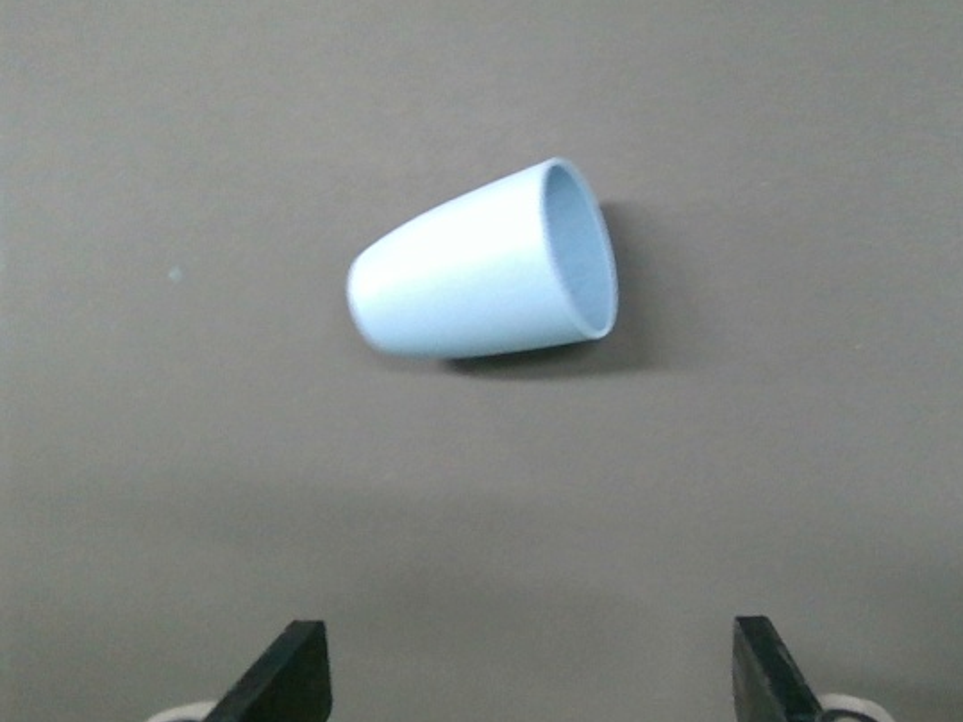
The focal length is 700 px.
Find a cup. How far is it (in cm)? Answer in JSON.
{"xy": [506, 268], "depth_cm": 26.8}
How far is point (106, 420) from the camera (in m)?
0.426
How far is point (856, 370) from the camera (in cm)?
30.8
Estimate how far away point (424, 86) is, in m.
0.354
